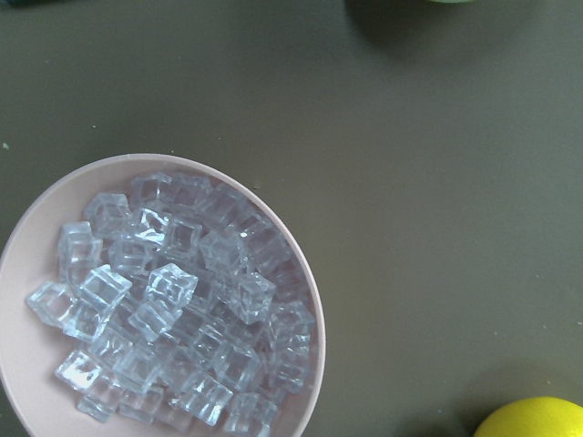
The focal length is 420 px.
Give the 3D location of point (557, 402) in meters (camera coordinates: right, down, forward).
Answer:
(0.167, 0.117, 0.265)

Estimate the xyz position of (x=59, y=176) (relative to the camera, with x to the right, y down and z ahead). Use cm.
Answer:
(-19.4, -3.4, 35.0)

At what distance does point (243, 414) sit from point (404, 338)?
0.13 meters

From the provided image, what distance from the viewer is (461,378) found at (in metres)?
0.31

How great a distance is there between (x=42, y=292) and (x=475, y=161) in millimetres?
306

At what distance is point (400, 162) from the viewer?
0.30 meters

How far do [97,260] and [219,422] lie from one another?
0.14m

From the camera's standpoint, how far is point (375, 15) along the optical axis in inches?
11.92

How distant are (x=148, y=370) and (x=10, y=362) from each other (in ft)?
0.26

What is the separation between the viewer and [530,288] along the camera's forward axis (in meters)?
0.30

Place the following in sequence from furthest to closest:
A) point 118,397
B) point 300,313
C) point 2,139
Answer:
point 2,139 > point 118,397 > point 300,313

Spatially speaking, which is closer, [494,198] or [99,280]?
[99,280]

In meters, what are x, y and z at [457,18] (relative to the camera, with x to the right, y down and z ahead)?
(0.115, -0.139, 0.294)

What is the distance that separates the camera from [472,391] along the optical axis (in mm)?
305

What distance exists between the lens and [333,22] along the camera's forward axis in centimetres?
30.8

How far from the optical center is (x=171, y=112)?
0.33 metres

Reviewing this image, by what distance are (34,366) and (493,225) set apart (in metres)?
0.32

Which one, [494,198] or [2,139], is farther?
[2,139]

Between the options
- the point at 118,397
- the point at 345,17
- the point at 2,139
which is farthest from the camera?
the point at 2,139

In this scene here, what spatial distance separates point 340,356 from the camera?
32.0cm

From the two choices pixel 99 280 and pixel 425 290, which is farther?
pixel 425 290

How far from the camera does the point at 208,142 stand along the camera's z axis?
327 millimetres

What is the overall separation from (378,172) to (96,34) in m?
0.25
